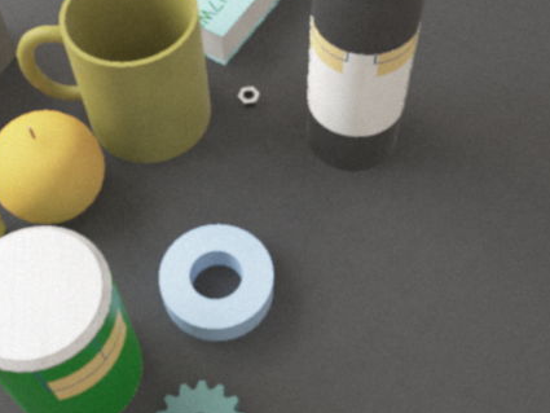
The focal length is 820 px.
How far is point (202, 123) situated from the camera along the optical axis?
0.550m

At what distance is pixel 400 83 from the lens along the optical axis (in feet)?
1.570

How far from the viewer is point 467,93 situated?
0.575 meters

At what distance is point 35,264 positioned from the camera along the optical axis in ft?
1.269

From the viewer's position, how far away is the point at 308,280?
504 millimetres

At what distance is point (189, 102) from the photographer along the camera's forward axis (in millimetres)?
517

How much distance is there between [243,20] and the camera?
0.586 m

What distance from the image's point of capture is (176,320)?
0.482 metres
